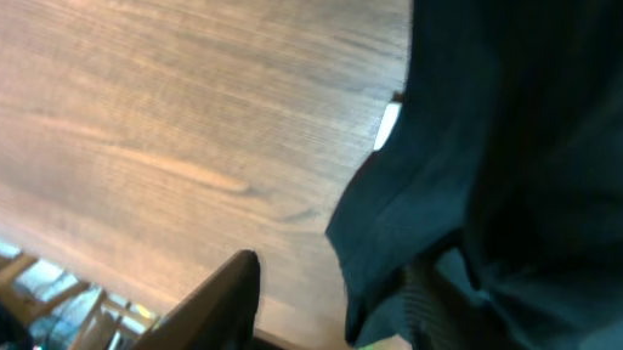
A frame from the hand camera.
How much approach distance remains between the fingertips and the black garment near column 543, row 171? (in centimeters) 5.7 centimeters
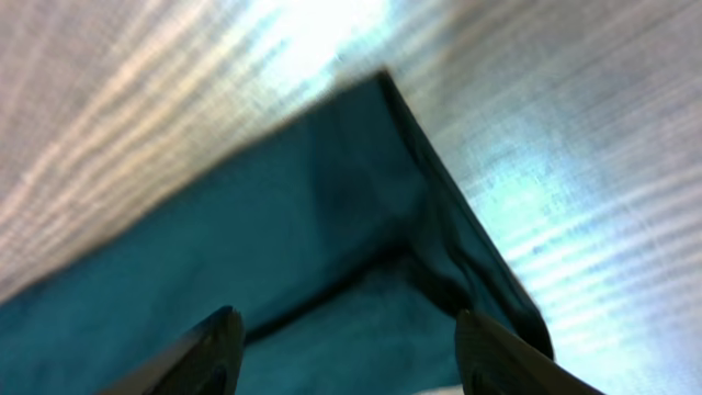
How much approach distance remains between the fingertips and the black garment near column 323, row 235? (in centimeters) 7.3 centimeters
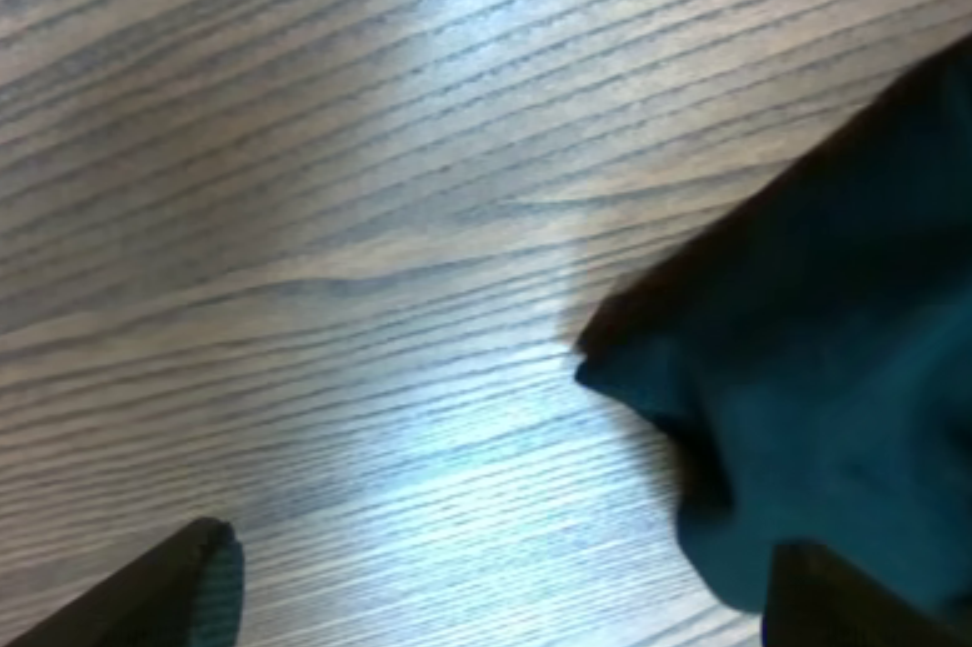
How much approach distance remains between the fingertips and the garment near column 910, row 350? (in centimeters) 13.9 centimeters
